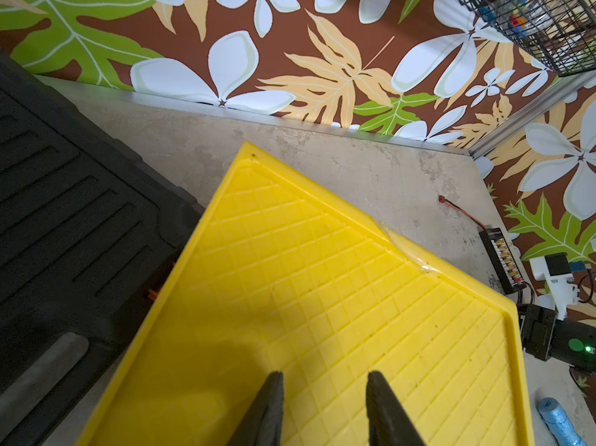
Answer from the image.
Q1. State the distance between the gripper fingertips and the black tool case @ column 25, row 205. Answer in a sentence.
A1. The gap is 24.5 cm.

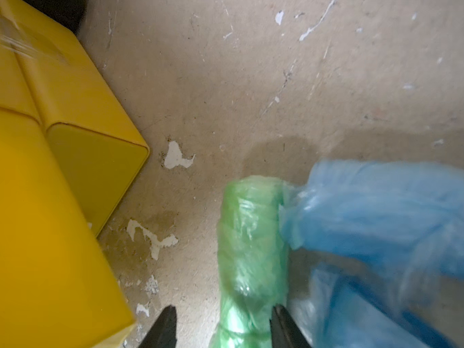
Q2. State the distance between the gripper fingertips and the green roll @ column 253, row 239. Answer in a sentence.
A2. The gap is 3.3 cm.

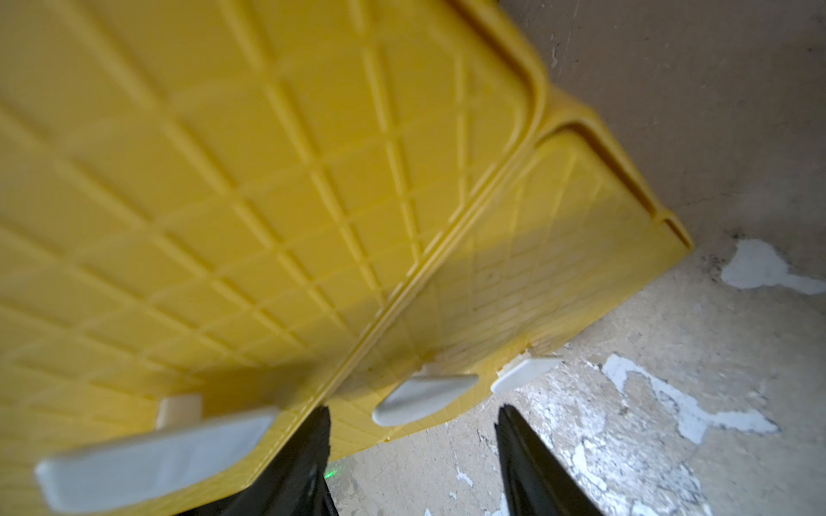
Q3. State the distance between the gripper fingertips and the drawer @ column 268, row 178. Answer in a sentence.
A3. The gap is 8.5 cm.

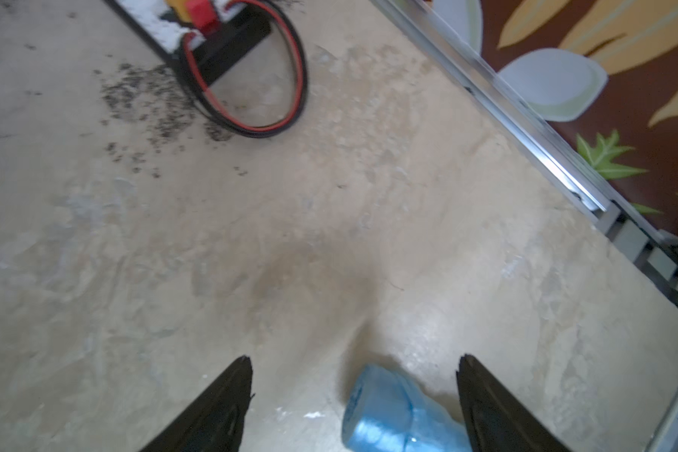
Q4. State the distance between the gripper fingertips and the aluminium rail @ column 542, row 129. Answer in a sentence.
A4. The gap is 23.5 cm.

